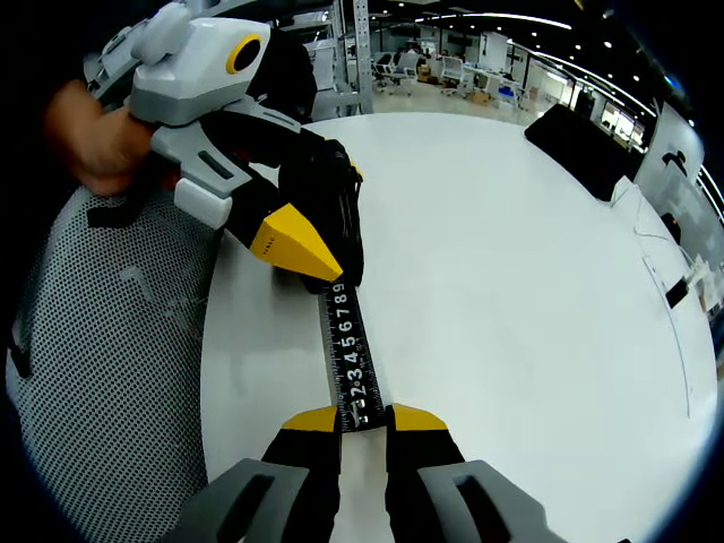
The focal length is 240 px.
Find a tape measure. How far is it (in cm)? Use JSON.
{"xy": [360, 404], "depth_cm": 10.7}
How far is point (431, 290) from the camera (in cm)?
16.6
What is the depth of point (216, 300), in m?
0.172
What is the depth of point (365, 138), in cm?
31.2
